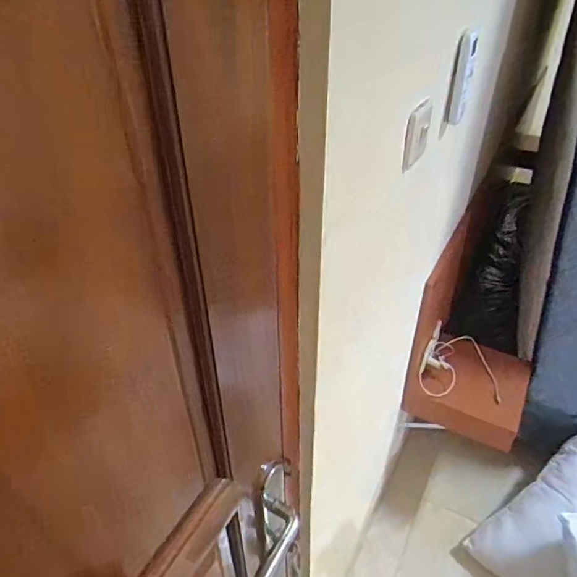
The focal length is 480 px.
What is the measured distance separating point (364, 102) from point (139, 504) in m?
0.793

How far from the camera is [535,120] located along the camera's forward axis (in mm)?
2487

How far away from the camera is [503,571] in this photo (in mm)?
1447

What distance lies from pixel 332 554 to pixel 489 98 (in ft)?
4.484

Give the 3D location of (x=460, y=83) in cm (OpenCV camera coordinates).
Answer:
(27.1, -32.4, 75.4)

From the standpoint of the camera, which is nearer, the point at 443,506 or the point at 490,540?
the point at 490,540

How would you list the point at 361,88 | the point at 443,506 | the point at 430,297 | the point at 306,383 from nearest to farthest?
the point at 306,383 < the point at 361,88 < the point at 430,297 < the point at 443,506

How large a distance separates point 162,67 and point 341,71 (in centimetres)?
72.7

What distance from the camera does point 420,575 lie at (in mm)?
1544

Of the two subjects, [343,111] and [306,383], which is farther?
[343,111]

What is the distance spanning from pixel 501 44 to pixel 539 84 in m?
1.624

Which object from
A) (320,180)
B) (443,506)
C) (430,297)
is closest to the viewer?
(320,180)

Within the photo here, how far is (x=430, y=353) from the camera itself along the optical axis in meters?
1.426

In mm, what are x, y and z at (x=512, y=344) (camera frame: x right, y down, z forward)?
(927, 231, 1979)

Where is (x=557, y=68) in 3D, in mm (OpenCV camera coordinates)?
(1267, -1037, 2251)

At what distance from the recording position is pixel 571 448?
1542 millimetres

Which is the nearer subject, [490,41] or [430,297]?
[490,41]

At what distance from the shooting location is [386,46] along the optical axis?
84.6 centimetres

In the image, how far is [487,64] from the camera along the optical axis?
105.9 cm

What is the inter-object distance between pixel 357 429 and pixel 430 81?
1.085 m

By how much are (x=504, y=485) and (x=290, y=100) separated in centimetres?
165.4

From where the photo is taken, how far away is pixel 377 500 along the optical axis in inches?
63.53

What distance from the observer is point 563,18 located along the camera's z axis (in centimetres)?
203.7
